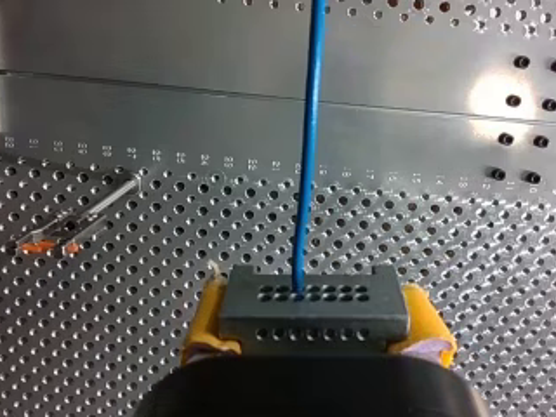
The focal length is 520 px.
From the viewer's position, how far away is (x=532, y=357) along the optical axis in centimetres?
48.1

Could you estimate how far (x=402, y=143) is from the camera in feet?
1.413

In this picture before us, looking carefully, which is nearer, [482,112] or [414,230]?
[482,112]

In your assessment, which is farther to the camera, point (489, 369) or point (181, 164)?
point (489, 369)

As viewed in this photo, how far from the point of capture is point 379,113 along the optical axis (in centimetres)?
42.5

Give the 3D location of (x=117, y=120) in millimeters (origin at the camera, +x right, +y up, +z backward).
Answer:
(-130, 71, -436)

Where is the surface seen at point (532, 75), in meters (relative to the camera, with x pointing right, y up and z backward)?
(0.203, 0.106, -0.411)

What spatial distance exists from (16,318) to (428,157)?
394 millimetres

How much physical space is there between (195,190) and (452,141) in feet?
0.720

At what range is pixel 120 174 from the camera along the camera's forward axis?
0.448 m

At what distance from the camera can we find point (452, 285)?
46.5cm

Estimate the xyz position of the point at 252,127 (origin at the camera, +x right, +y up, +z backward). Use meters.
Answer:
(-0.021, 0.066, -0.433)

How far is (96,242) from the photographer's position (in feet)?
1.530

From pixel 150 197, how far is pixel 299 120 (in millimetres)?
143

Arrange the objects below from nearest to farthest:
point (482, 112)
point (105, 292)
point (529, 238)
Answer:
point (482, 112), point (529, 238), point (105, 292)

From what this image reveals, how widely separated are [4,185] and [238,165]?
7.77 inches

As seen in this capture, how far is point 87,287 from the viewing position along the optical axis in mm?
480

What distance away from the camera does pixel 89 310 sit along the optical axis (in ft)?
1.591

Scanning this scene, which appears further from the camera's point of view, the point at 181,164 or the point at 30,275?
the point at 30,275

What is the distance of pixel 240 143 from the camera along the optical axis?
43.7cm

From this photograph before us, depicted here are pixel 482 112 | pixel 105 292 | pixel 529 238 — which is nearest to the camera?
pixel 482 112

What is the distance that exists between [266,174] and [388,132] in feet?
0.351

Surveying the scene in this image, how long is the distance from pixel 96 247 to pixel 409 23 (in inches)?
12.63
